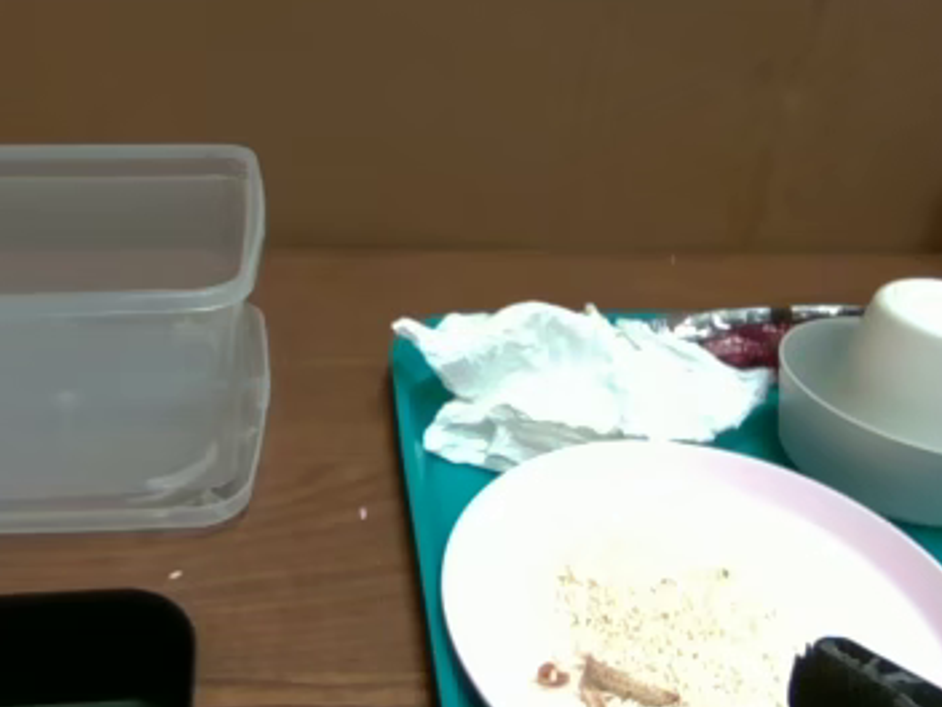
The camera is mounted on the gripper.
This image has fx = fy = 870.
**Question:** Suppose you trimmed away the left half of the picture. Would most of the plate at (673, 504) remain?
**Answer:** yes

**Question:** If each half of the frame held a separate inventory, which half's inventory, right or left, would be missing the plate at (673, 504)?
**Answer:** left

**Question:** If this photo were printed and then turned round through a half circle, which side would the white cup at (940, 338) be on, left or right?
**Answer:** left

